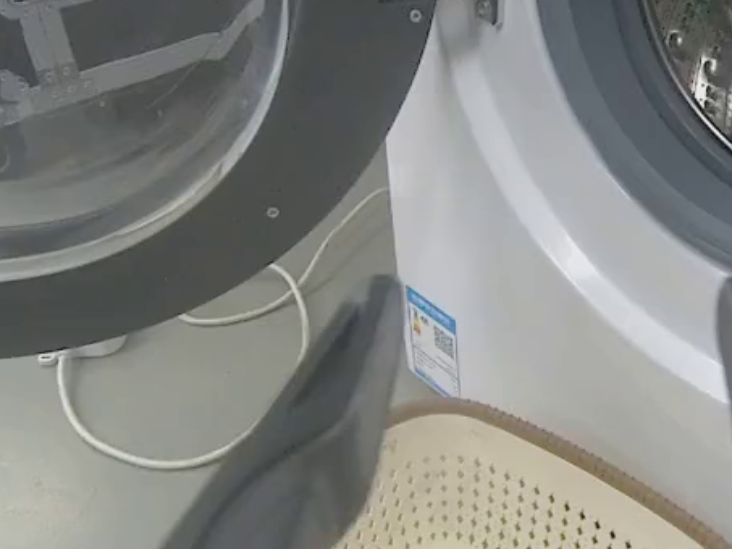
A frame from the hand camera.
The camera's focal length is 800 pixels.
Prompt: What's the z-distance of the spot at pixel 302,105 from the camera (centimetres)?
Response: I'd estimate 47.8 cm.

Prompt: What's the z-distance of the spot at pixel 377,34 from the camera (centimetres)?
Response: I'd estimate 47.1 cm.

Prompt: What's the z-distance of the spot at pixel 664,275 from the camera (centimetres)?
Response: I'd estimate 46.5 cm.

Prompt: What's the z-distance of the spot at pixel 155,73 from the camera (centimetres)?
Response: I'd estimate 37.6 cm.

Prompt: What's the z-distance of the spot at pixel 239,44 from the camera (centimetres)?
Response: I'd estimate 37.6 cm.

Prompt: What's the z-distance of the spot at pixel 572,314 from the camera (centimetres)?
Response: I'd estimate 52.9 cm.

